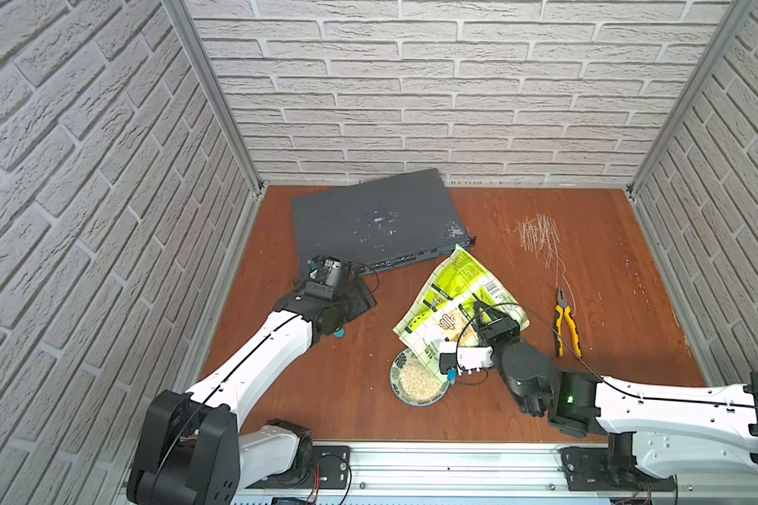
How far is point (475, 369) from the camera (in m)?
0.667
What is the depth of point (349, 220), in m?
1.094
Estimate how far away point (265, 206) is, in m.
1.193
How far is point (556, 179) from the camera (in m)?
1.264
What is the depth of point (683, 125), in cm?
105.0
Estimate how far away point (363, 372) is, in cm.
87.6
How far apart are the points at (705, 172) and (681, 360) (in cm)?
45.1
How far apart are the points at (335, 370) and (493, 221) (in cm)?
58.1
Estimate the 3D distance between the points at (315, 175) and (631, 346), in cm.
97.8
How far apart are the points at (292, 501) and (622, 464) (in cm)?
58.2
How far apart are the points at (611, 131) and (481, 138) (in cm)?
36.0
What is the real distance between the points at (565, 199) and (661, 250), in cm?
30.2
